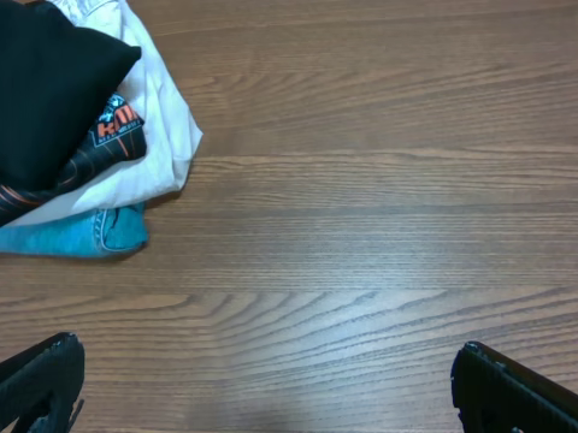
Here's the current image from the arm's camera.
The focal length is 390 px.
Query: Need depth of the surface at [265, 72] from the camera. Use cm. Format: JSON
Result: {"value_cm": 50.2}
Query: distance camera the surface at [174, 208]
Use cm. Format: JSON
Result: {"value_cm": 42.4}
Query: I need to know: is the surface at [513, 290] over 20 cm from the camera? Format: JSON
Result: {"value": true}
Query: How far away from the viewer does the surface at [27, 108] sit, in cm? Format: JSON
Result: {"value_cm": 31.6}
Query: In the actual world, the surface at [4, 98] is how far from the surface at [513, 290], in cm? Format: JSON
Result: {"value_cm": 49.5}
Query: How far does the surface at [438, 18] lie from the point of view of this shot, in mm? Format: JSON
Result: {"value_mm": 536}
